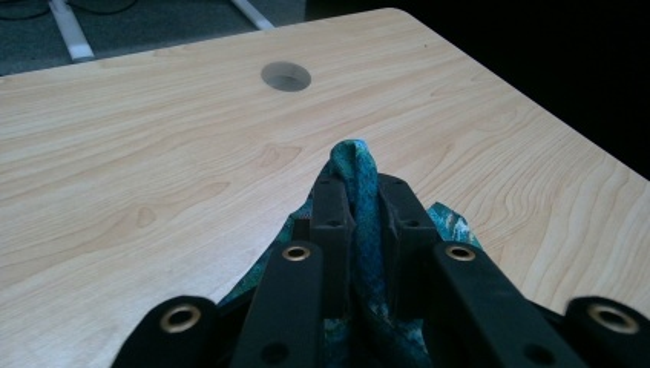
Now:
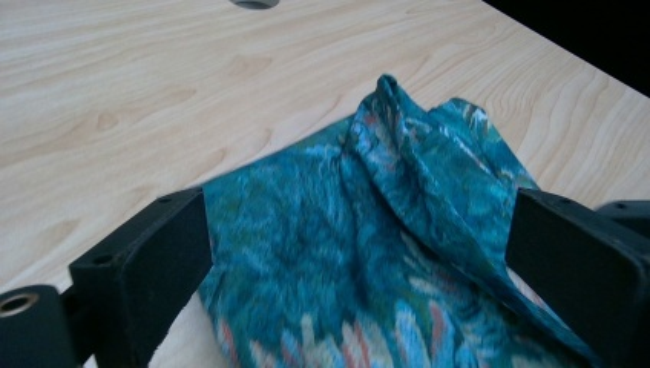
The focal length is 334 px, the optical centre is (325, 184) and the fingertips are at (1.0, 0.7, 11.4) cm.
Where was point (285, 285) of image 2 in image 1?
out of view
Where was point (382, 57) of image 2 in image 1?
[406, 146]
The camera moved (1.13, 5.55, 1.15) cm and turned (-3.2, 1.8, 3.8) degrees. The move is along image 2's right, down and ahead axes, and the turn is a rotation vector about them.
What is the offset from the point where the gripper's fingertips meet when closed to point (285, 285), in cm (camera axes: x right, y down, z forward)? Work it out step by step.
Same point in image 1: out of view, so can't triangulate
Depth ~ 14.5 cm
Right of the camera = (x - centre x) * depth / focal length = (285 - 325) * 14.5 / 334 = -1.7 cm
Down from the camera = (y - centre y) * depth / focal length = (285 - 184) * 14.5 / 334 = 4.4 cm
From the fingertips = (right, down, depth) - fingertips = (-1.7, 4.4, 14.5) - (1.0, 0.7, 11.4) = (-2.7, 3.7, 3.1) cm
Is that point where the fingertips would close? no
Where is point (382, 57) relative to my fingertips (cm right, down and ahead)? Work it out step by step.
Same point in image 1: (406, 146)
Lens distortion: small
Without the rotation = (406, 146) rotated by (3.2, -1.8, -3.8) degrees = (392, 122)
Disparity in y = 122 - 57 = 65 px
Pixels from centre = 122 - 184 = -62 px
Depth = (focal length * move down - pixels from centre * move ahead) / disparity = (334 * 5.55 - (-62) * 1.15) / 65 = (1853.7 - (-71.3)) / 65 = 1925 / 65 = 29.6 cm
Right of the camera = (x - centre x) * depth / focal length = (382 - 325) * 29.6 / 334 = 5.1 cm
Down from the camera = (y - centre y) * depth / focal length = (57 - 184) * 29.6 / 334 = -11.3 cm
From the fingertips = (right, down, depth) - fingertips = (5.1, -11.3, 29.6) - (1.0, 0.7, 11.4) = (4.1, -12.0, 18.2) cm
Is that point where the fingertips would close? no
